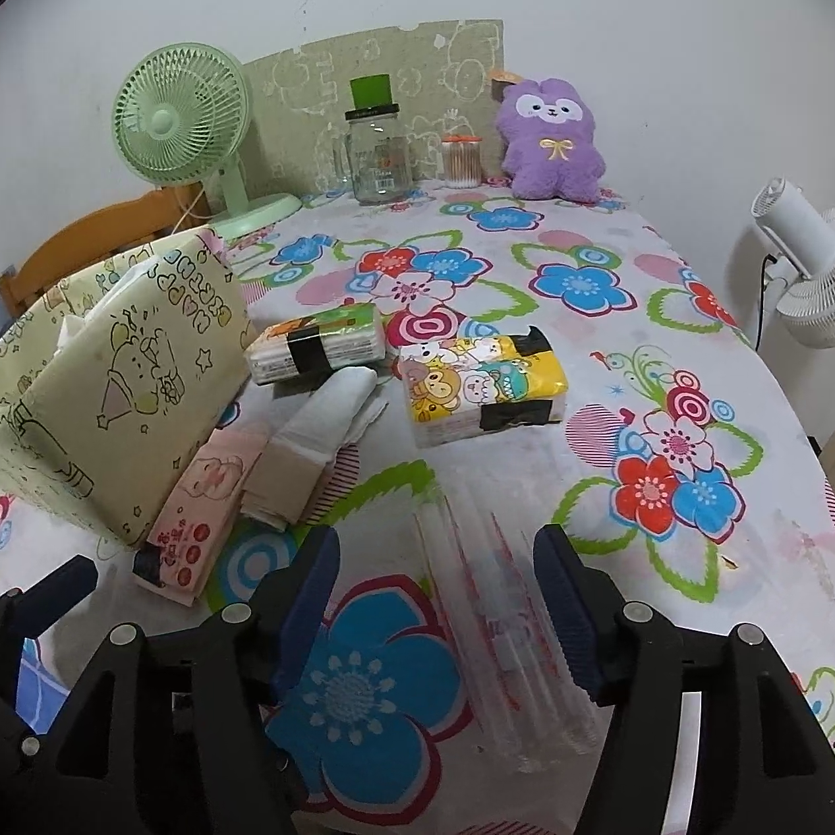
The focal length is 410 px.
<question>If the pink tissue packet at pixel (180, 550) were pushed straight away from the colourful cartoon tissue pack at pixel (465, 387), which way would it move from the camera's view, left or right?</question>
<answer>Left.</answer>
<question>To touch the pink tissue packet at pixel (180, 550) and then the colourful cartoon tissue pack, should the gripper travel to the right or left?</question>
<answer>Right.</answer>
